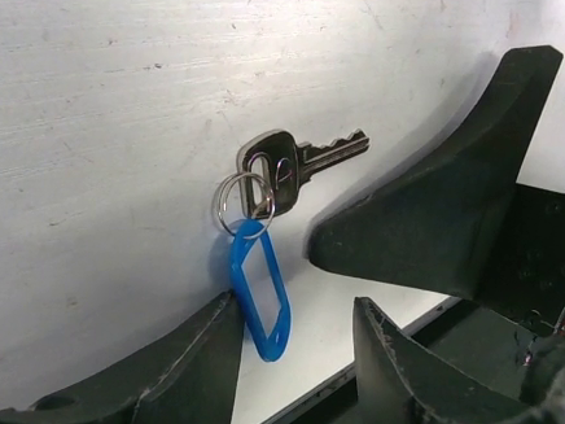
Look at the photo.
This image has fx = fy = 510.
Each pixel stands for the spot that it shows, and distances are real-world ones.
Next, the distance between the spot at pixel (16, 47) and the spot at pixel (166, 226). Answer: The distance separating the spot at pixel (16, 47) and the spot at pixel (166, 226) is roughly 5.1cm.
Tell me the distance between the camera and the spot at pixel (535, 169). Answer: Relative to the camera, the spot at pixel (535, 169) sits at a depth of 27.9cm.
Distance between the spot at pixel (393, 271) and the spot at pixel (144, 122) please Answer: Going straight from the spot at pixel (393, 271) to the spot at pixel (144, 122) covers 10.0cm.
